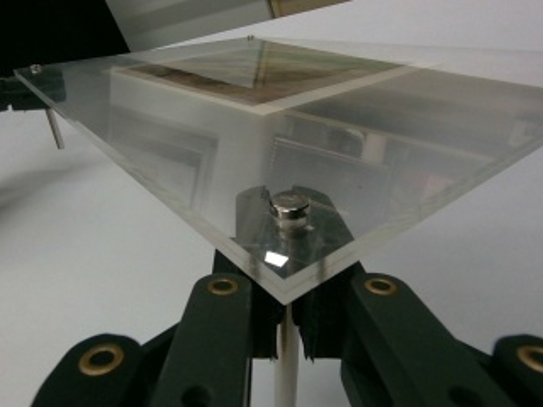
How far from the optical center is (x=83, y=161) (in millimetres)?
318

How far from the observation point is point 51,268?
0.22 metres

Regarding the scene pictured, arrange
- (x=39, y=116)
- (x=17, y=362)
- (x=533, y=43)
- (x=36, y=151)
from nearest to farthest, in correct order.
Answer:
(x=17, y=362) < (x=533, y=43) < (x=36, y=151) < (x=39, y=116)

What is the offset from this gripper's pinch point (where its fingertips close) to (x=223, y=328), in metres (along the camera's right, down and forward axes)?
(-0.009, 0.014, -0.054)

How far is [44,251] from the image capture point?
0.765ft

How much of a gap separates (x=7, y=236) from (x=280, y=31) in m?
0.34

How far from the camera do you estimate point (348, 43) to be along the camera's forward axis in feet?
1.08

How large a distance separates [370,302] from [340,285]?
10mm

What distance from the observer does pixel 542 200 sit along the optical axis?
0.15m

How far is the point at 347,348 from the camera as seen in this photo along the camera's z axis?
0.07 meters

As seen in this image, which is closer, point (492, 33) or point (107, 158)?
point (492, 33)

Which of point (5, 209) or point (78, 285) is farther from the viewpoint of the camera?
point (5, 209)

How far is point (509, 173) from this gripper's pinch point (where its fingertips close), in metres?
0.12

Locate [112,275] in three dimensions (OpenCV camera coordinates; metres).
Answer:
(-0.087, 0.039, 0.196)

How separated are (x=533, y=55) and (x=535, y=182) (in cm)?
11.5

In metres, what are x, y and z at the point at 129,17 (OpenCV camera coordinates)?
(-0.668, -0.876, 1.686)

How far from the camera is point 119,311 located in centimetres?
17.4

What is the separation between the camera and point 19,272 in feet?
0.74

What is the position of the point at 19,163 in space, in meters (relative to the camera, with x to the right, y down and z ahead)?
(-0.263, -0.042, 0.367)

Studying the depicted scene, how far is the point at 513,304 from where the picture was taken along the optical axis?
127mm

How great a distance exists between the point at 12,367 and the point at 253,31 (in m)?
0.41

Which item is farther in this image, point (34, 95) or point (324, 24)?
point (324, 24)

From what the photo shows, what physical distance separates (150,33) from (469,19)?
1.73 m

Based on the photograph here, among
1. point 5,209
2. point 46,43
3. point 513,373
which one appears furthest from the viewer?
point 46,43

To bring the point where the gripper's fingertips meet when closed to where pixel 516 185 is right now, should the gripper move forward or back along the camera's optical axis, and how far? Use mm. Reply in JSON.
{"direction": "forward", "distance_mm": 50}

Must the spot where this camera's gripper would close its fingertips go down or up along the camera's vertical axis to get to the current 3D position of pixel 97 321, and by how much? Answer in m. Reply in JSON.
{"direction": "down", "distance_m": 0.051}

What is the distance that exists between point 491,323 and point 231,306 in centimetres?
10.1
